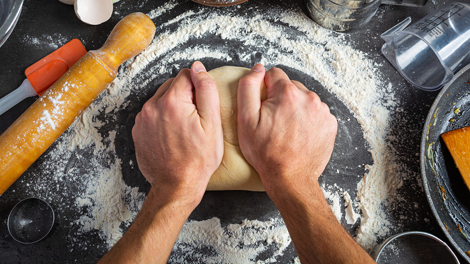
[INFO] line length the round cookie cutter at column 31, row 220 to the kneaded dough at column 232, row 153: 9.6 inches
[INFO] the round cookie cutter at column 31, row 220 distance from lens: 16.4 inches
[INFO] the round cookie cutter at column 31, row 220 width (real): 2.2 inches
